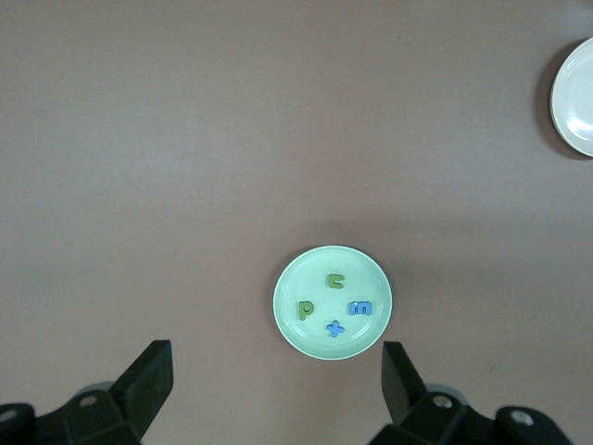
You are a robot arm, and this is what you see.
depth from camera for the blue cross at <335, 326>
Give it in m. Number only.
0.621
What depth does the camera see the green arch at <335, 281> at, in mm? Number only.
615
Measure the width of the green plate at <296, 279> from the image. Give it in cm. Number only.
20.1
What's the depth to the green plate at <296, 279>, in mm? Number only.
616
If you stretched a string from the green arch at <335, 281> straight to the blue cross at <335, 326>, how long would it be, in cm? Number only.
8.0
